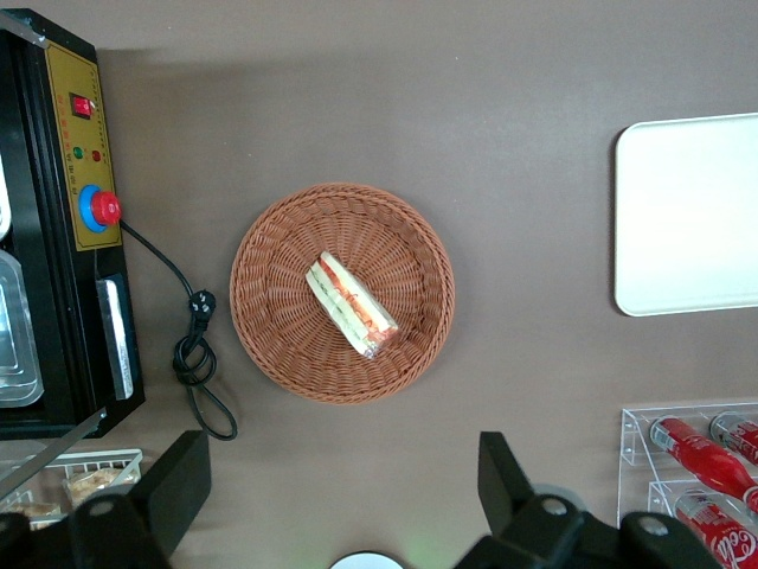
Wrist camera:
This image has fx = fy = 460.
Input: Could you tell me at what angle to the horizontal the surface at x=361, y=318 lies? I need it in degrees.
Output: 40
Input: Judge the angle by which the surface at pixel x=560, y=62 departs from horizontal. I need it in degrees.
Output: 0
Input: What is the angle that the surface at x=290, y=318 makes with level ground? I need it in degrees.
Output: 1
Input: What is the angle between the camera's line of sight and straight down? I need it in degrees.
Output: 10
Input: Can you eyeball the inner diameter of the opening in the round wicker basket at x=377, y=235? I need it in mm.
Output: 274
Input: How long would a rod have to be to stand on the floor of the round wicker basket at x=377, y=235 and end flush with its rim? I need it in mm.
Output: 44
